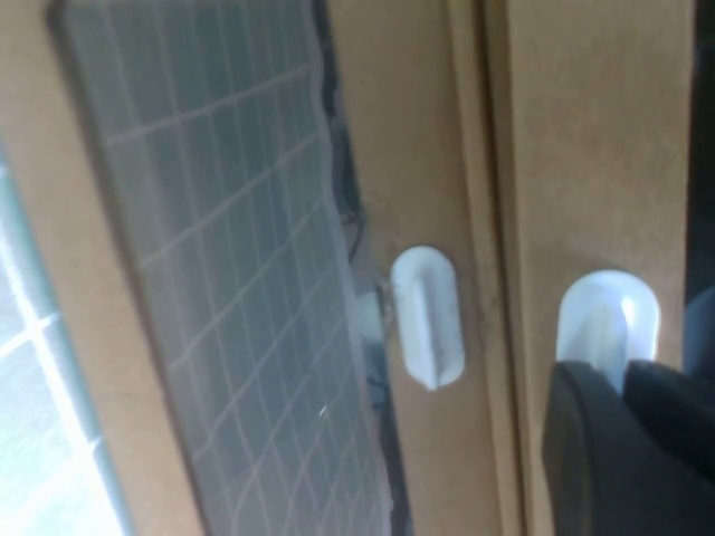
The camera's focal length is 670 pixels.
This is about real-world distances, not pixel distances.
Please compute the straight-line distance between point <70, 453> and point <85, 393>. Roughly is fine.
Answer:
It's about 19 millimetres.
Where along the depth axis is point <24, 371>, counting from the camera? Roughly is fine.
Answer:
It's 199 millimetres away.
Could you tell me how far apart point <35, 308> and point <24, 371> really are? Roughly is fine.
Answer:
It comes to 19 millimetres.
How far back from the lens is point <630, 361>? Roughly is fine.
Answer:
It's 110 millimetres away.
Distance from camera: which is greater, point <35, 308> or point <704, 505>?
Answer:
Looks like point <35, 308>.
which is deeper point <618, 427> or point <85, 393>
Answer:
That would be point <85, 393>.
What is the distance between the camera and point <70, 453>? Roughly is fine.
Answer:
Looks like 215 millimetres.
